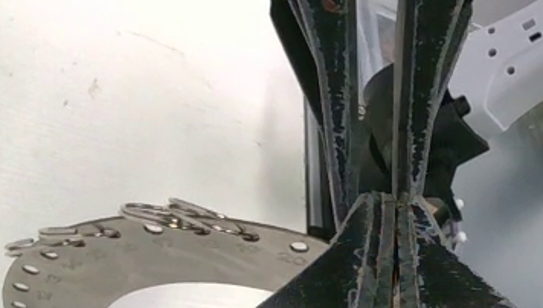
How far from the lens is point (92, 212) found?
1.461ft

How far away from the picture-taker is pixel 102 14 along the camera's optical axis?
1.775ft

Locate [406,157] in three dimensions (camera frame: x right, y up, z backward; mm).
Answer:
(31, -1, -151)

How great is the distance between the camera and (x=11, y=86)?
0.47 meters

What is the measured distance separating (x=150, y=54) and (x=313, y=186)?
0.16m

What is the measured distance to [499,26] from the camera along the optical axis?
455mm

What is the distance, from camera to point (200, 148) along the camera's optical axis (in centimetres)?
50.8

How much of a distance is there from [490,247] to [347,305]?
21.19 inches

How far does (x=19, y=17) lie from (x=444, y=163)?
0.32 metres

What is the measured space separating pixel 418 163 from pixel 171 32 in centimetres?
43.8

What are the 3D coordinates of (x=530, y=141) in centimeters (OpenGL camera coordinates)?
(29.0, 1.4, -70.9)

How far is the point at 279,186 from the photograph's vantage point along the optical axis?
0.52 meters

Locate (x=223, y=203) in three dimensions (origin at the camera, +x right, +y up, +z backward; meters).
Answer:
(-0.032, -0.035, -0.489)

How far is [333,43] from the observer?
5.83 inches

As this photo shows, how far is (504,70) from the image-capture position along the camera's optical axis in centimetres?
43.8

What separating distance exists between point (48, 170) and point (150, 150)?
6.9cm

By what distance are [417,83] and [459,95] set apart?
32.9cm

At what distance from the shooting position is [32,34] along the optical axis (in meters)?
0.50
